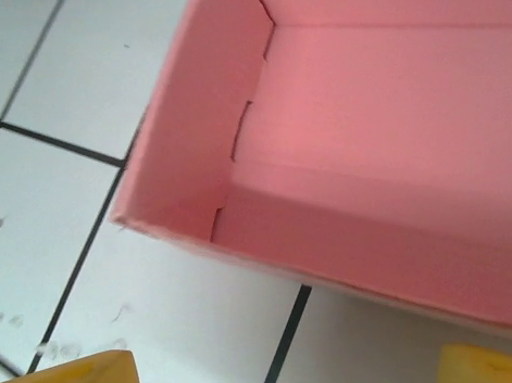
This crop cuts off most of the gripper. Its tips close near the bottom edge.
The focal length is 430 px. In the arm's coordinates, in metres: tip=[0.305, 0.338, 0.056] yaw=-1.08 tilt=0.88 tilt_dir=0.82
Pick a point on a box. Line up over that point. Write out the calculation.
Box: pixel (386, 122)
Going straight down, the gripper lands at: (339, 370)
Error right in the image ≈ 0.024 m
Error up in the image ≈ 0.080 m
Image right, in the arm's axes = (cos(yaw), sin(yaw)) = (cos(-1.08), sin(-1.08)) = (0.471, -0.882)
Image up, in the arm's axes = (-sin(yaw), cos(yaw)) = (0.882, 0.471)
Move = error right × image right + error up × image up = 0.024 × (0.471, -0.882) + 0.080 × (0.882, 0.471) = (0.082, 0.017) m
Target = tip + move = (0.305, 0.338) + (0.082, 0.017) = (0.387, 0.355) m
Length of the move = √(0.082² + 0.017²) = 0.084 m
Lined up to begin with (within 0.02 m)? 0.084 ≥ 0.02, so no
